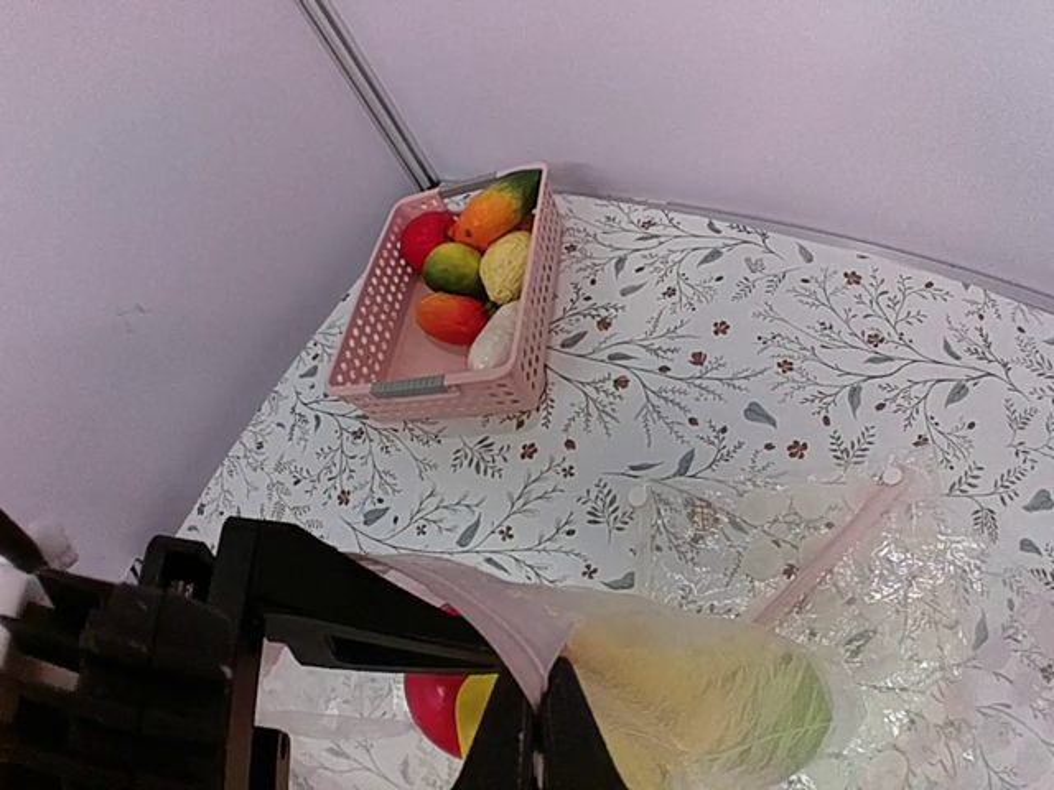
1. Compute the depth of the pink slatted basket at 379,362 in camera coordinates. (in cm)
roughly 61.4 cm
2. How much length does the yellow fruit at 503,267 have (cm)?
roughly 7.2 cm
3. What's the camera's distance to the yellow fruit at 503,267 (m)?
roughly 0.558 m
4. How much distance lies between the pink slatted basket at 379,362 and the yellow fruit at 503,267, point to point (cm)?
roughly 17.8 cm
